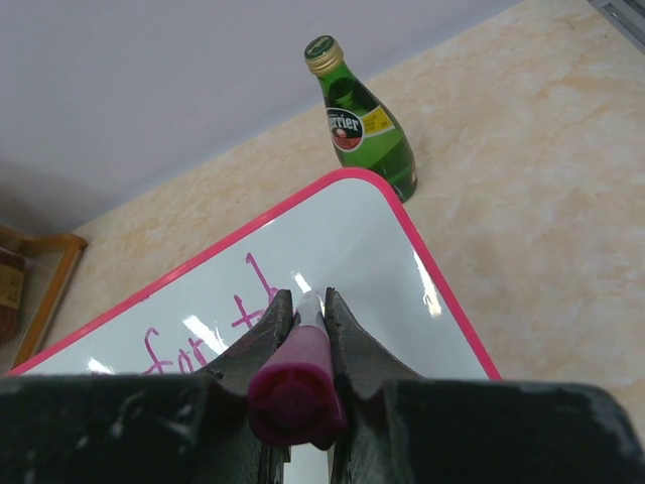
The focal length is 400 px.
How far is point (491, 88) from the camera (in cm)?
44.6
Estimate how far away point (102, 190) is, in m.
0.683
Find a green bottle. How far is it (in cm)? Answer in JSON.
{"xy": [368, 138], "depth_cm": 34.5}
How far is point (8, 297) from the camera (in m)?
0.631
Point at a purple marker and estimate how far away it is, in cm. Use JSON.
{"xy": [294, 403], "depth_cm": 6.7}
